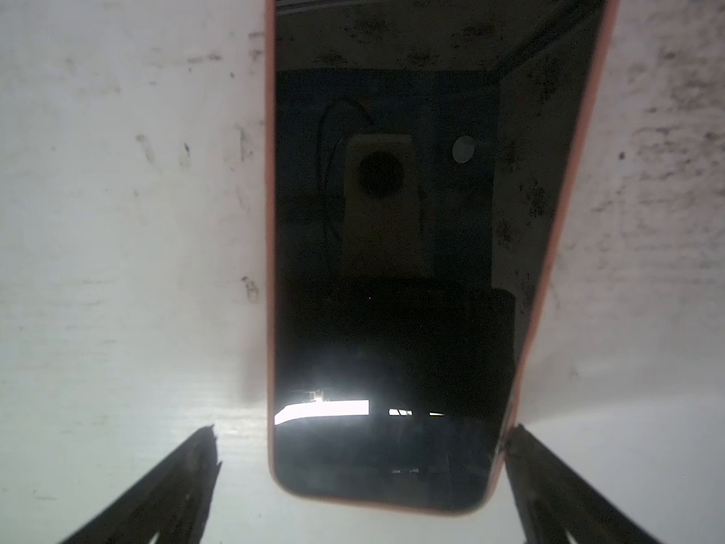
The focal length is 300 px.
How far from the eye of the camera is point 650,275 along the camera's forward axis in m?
0.091

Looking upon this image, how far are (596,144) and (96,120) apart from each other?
0.137 metres

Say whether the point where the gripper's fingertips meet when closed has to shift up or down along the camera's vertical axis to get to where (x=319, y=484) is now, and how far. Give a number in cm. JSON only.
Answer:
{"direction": "down", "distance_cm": 1.9}

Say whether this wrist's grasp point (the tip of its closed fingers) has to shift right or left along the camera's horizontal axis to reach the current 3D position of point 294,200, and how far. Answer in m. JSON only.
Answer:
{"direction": "left", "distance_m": 0.018}

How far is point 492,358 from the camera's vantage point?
0.304 ft

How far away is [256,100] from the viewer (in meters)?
0.081

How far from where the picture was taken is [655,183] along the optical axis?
84 millimetres

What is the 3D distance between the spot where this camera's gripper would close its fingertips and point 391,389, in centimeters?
1.9

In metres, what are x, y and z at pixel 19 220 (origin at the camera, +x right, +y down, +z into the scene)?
(-0.106, -0.015, 0.091)

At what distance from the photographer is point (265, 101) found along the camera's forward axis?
81mm

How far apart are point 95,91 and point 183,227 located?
4.0cm

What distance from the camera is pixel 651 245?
88mm

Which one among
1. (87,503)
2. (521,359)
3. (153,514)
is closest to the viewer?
(153,514)

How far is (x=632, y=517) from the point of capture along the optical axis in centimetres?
11.4

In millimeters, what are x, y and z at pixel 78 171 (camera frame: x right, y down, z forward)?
(-83, -27, 87)

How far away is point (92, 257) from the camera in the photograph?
0.094 metres

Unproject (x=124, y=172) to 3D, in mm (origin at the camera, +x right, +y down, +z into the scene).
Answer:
(-69, -27, 87)

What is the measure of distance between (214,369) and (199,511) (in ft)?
0.121

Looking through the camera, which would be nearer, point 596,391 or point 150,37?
point 150,37

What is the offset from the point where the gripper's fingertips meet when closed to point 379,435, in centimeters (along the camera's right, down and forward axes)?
(0.7, 0.0, 0.6)

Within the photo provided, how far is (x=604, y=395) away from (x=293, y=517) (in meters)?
0.119

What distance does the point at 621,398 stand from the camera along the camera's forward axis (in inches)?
3.99

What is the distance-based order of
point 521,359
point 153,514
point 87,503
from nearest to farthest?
1. point 153,514
2. point 521,359
3. point 87,503

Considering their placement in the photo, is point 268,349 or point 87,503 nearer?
point 268,349

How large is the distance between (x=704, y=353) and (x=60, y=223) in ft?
0.661

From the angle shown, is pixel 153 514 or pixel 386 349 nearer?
pixel 153 514
